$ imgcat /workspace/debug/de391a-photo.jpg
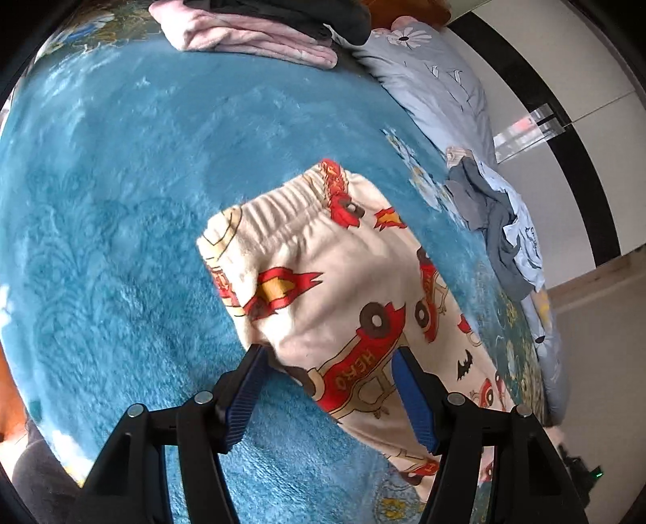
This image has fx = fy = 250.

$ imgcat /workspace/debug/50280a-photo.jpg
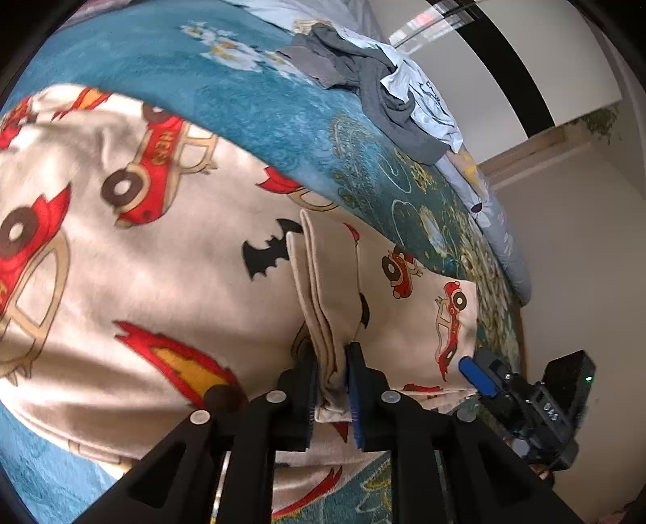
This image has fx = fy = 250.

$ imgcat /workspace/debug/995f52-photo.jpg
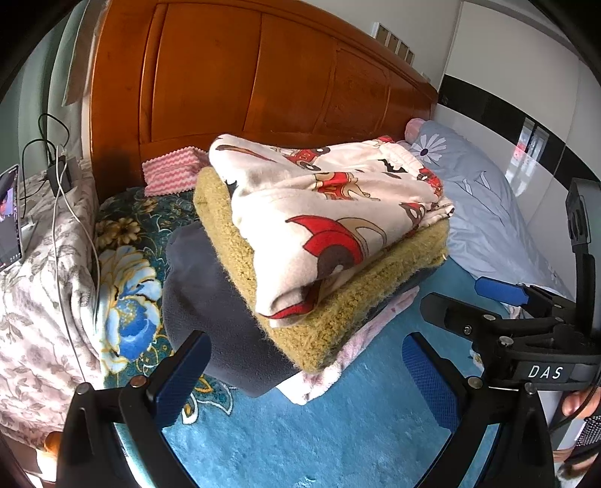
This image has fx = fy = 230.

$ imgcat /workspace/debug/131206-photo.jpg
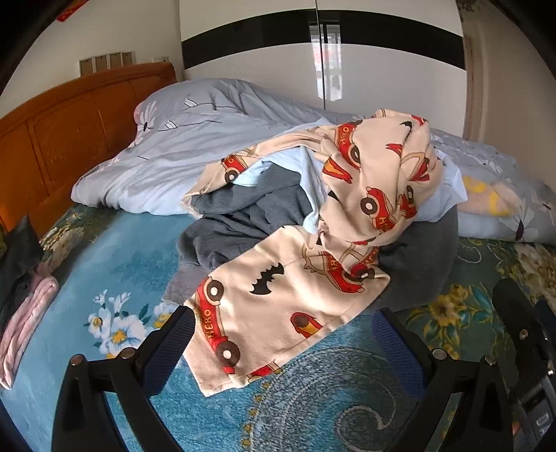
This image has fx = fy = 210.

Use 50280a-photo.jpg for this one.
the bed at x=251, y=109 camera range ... 16.8 centimeters.
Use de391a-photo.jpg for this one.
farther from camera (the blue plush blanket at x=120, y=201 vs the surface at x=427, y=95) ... The surface at x=427, y=95.
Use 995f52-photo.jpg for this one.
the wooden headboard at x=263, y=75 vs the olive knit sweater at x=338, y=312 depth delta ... 39.8 centimeters.
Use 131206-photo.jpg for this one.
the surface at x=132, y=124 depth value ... 79.6 centimeters.
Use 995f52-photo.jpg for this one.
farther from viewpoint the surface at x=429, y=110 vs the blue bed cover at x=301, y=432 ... The surface at x=429, y=110.
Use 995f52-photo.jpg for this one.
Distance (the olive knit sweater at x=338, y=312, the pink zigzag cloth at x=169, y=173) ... 58.5 centimeters.
